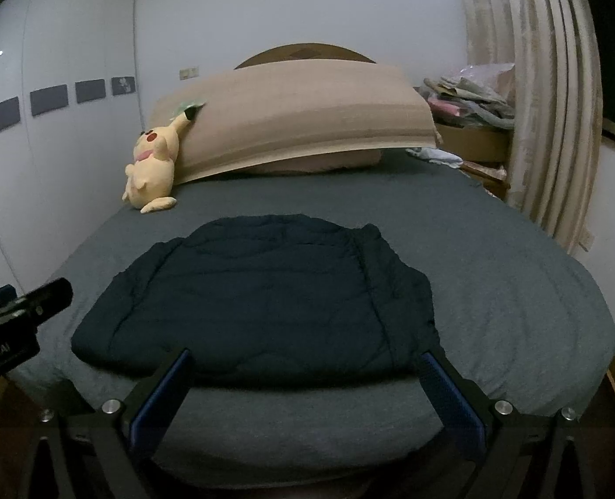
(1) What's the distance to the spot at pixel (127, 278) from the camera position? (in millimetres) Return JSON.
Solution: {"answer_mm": 376}
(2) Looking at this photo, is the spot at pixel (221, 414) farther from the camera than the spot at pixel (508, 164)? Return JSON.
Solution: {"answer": false}
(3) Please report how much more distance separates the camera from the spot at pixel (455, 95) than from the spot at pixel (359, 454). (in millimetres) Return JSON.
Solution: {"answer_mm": 1065}
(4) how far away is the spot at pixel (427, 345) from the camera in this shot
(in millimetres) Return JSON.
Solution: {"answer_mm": 282}
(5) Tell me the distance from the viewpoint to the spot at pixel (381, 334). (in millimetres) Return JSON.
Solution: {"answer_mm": 294}
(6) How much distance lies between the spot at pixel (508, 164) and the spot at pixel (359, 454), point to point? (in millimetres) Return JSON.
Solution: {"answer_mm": 1754}
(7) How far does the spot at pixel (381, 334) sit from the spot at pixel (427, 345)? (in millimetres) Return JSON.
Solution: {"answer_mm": 59}
